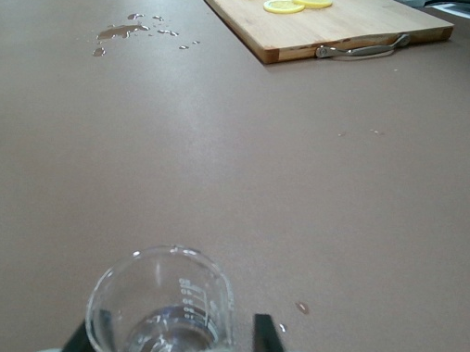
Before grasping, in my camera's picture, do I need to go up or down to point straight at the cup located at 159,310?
Up
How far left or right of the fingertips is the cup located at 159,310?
Left by 8 mm
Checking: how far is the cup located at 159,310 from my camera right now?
148 mm
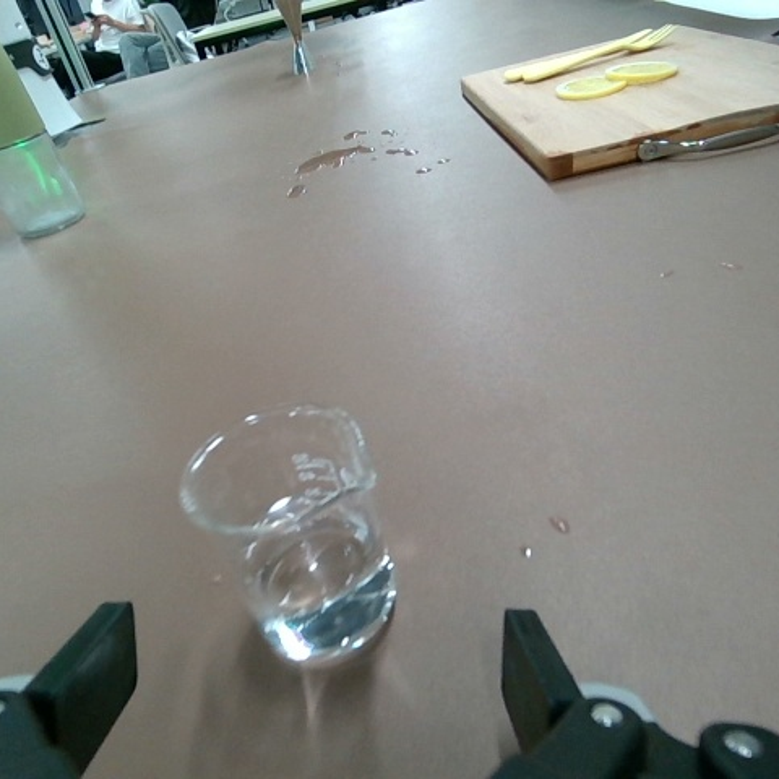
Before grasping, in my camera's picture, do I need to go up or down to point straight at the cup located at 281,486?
Up
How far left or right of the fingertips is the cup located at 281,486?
Left by 21 mm
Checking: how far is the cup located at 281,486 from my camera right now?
240 mm
